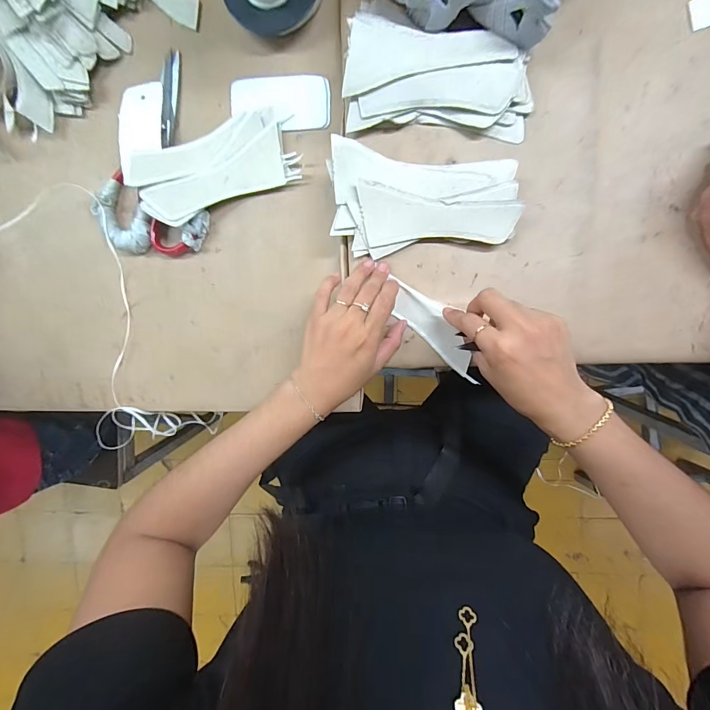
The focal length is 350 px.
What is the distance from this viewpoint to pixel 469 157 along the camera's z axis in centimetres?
35.3

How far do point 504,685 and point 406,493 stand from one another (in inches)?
8.17

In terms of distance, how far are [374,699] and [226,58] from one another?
21.82 inches

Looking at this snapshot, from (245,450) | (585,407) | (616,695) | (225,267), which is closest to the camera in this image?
(616,695)

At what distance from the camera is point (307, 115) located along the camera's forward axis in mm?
386

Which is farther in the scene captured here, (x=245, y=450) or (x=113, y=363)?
(x=113, y=363)

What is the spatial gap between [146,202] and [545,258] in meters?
0.415

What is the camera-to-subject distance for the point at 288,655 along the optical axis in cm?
17.8

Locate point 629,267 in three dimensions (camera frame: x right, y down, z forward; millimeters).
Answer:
(276, -88, 357)

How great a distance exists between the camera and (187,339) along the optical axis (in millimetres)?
427

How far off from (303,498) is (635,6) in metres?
0.586

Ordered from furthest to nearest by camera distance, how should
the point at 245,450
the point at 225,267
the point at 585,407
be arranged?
1. the point at 225,267
2. the point at 245,450
3. the point at 585,407

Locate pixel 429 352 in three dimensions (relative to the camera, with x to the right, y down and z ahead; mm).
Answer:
(79, -2, 378)

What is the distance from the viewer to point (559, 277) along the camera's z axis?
0.359m

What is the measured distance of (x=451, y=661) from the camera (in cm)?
18.6

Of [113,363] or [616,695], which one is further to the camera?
[113,363]

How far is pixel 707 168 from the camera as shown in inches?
13.32

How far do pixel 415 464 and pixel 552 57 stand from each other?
432 millimetres

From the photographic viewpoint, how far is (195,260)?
1.358 feet

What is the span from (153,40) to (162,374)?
0.370m

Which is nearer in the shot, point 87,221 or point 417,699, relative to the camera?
point 417,699

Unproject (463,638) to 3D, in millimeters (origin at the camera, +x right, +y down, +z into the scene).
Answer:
(59, 156, 194)

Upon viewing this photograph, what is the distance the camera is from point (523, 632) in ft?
0.633
